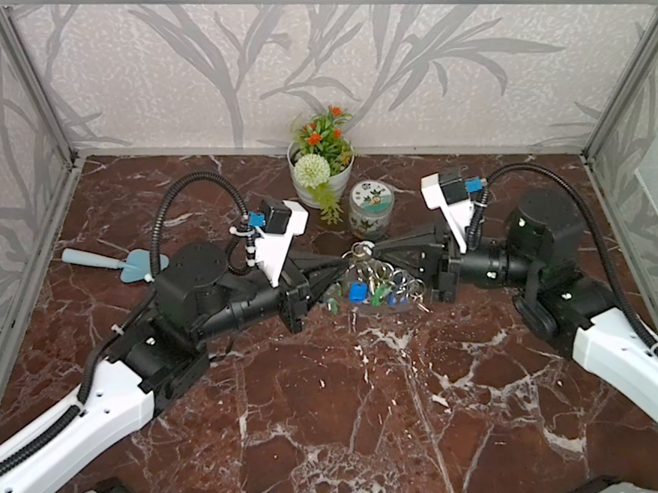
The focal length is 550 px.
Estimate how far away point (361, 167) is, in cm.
122.0
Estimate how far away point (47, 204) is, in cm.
121.0
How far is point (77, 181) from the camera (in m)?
1.216
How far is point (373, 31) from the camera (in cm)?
106.1
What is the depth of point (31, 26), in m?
1.037
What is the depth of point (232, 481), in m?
0.810
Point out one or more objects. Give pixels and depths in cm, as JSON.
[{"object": "potted flower plant", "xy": [320, 154], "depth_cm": 102.6}, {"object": "round green tin can", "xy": [371, 200], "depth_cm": 104.0}]
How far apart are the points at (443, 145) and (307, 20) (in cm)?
45.4
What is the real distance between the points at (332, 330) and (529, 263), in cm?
42.5
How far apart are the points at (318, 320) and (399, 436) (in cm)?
23.3
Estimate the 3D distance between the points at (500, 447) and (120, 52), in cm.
97.6
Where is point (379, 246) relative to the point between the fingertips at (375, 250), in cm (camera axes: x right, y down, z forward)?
0.5, -0.6, -0.7
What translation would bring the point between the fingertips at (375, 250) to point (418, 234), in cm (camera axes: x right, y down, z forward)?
5.0, -2.1, -1.8
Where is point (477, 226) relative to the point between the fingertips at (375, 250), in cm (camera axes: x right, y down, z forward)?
10.8, -3.3, -6.0
